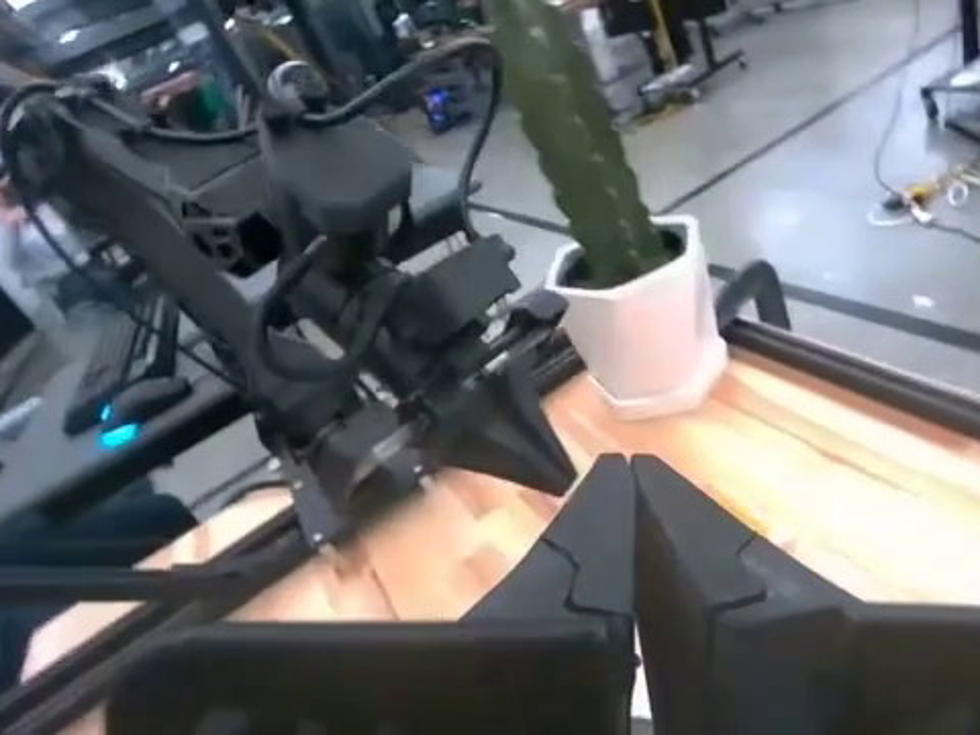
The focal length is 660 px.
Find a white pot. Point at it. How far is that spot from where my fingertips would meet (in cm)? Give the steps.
Where the fingertips would meet: pixel (629, 485), depth: about 10.9 cm
White pot: pixel (642, 325), depth: about 53.4 cm
Ahead = object depth - fingertip depth = 53.4 - 10.9 = 42.5 cm
Right of the fingertips: about 5.1 cm
Down from the fingertips: about -5.7 cm
Distance = sqrt(ahead^2 + right^2 + down^2) = sqrt(42.5^2 + 5.1^2 + (-5.7)^2) = 43.2 cm
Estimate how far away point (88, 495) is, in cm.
83.4
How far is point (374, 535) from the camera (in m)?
0.609
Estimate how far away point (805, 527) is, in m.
0.444
